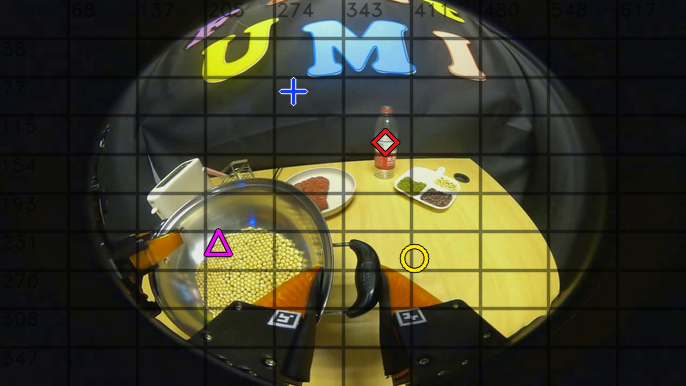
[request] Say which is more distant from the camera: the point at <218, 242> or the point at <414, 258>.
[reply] It would be the point at <414, 258>.
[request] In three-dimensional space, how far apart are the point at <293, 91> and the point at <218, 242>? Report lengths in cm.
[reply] It comes to 49 cm.
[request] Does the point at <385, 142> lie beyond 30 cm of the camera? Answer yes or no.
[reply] Yes
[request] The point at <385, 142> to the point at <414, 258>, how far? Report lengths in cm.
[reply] Looks like 32 cm.
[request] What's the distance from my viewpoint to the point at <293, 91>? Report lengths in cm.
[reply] Maybe 42 cm.
